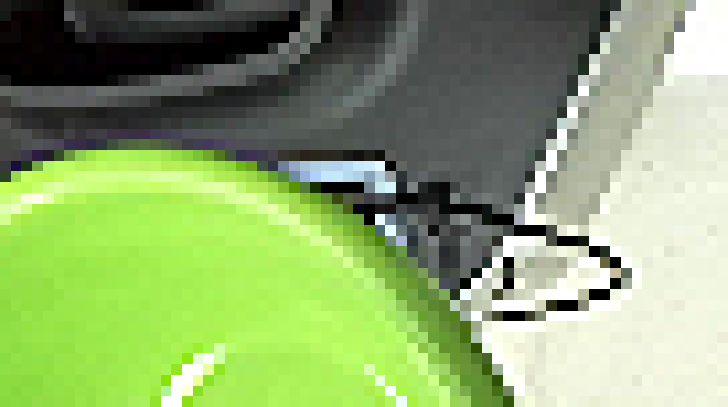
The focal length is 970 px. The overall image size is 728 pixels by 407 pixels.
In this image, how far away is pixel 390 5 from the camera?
40.9 centimetres

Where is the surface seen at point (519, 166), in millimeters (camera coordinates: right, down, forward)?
(65, -16, 407)

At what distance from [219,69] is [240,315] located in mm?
263

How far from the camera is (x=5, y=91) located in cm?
48.7

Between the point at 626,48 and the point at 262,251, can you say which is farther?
the point at 626,48

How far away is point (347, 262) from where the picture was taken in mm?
150

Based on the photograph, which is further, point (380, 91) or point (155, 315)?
point (380, 91)

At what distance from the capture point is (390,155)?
426 mm

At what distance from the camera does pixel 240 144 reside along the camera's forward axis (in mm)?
458

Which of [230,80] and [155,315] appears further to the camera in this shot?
[230,80]

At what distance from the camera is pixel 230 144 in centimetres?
46.0

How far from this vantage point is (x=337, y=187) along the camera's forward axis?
0.443m

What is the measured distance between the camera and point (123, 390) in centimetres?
18.2

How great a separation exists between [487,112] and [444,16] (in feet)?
0.145

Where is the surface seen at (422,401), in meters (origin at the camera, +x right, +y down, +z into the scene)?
(0.010, 0.034, 0.168)

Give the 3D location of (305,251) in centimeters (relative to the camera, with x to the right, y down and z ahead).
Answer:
(-1.0, 0.8, 15.9)

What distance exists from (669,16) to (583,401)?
0.437m

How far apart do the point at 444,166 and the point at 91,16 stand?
240 millimetres

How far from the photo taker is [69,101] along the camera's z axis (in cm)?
46.9

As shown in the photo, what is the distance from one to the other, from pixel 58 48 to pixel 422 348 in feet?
1.419

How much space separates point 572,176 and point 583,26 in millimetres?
80
